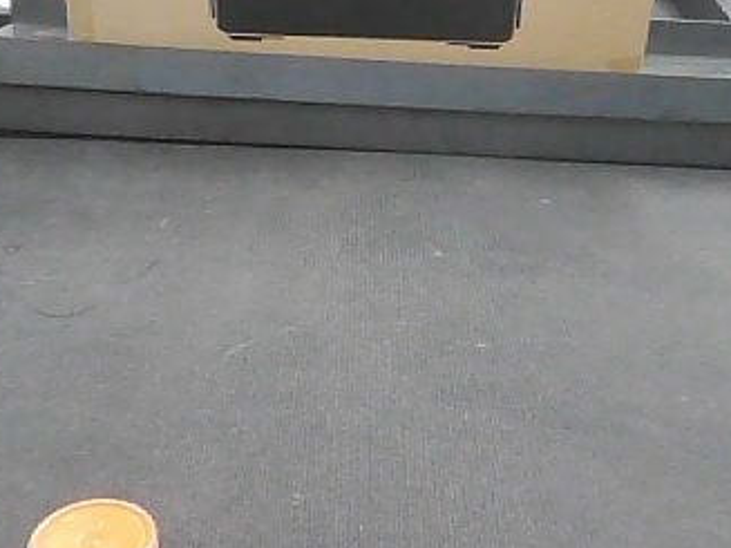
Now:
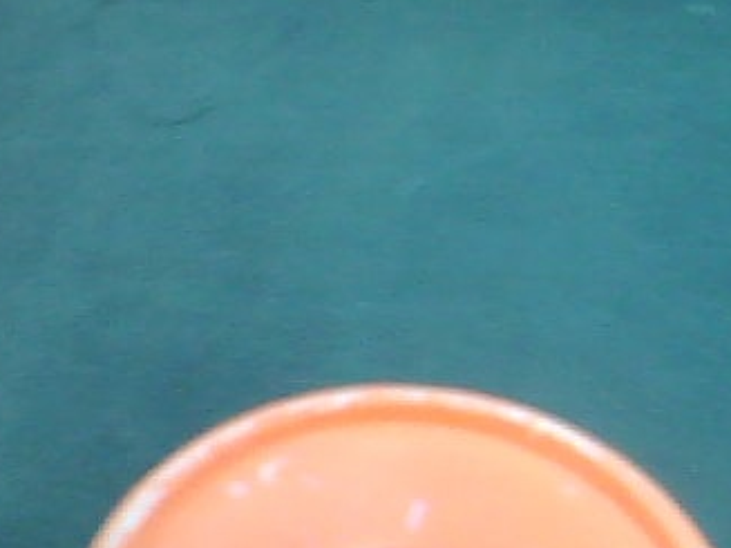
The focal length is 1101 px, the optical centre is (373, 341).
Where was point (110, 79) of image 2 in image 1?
[16, 291]
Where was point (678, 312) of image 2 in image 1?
[423, 411]
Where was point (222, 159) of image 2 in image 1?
[101, 334]
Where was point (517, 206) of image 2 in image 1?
[313, 357]
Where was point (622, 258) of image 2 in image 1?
[385, 383]
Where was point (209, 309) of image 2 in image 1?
[90, 416]
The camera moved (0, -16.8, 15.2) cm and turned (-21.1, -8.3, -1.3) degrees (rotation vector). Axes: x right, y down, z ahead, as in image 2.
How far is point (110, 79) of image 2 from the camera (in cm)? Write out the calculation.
Match in image 1: (16, 291)
Lens distortion: small
Corrected for the turn = (16, 291) rotated by (21.1, 8.3, 1.3) degrees = (169, -140)
Shift in y = -140 - 79 = -219 px
Pixels from centre = -140 - 341 = -481 px
Depth = (focal length · move down - pixels from centre · move ahead) / shift = (1101 · (-16.8) - (-481) · 15.2) / (-219) = (-18496.8 - (-7311.2)) / (-219) = -11185.6 / (-219) = 51.1 cm
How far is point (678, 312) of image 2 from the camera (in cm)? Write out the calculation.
Match in image 1: (423, 411)
Lens distortion: small
Corrected for the turn = (423, 411) rotated by (21.1, 8.3, 1.3) degrees = (596, -5)
Shift in y = -5 - 312 = -317 px
Pixels from centre = -5 - 341 = -346 px
Depth = (focal length · move down - pixels from centre · move ahead) / shift = (1101 · (-16.8) - (-346) · 15.2) / (-317) = (-18496.8 - (-5259.2)) / (-317) = -13237.6 / (-317) = 41.8 cm
